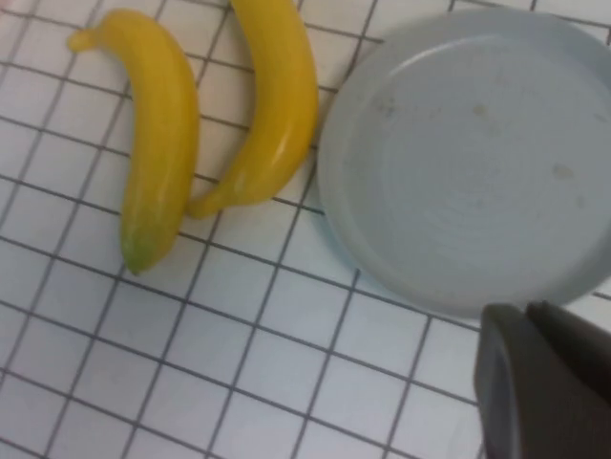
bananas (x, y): [158, 135]
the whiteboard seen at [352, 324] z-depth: not in frame
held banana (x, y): not in this picture
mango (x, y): can't see any mango
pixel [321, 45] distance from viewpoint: 38 centimeters
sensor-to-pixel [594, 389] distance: 8 centimeters
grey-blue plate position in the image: [467, 153]
